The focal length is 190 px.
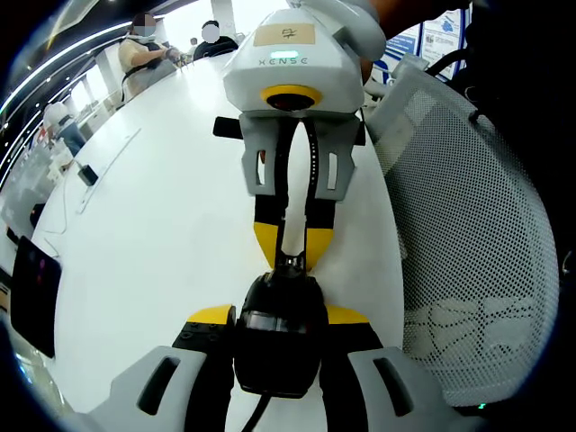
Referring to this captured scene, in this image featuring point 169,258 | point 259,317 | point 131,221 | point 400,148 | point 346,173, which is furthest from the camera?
point 400,148

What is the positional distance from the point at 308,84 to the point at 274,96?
0.055ft

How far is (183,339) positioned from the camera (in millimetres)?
63

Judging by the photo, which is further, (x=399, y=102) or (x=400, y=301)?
(x=399, y=102)

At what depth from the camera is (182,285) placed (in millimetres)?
175

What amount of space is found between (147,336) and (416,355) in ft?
0.952

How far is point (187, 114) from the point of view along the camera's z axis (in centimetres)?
39.8

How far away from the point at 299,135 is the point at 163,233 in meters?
0.258

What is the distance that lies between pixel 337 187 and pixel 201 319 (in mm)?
125

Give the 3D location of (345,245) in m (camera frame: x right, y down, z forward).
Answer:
(0.065, 0.029, 0.194)

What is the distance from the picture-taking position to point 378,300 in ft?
0.527

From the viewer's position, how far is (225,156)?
28.1cm

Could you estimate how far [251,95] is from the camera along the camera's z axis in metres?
0.076

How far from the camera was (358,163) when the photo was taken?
0.851 feet

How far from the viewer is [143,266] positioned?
0.186 m

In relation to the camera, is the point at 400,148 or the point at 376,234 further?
the point at 400,148

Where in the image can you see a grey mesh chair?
[468, 253]

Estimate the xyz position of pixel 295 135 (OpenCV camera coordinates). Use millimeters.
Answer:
(20, -139, 300)
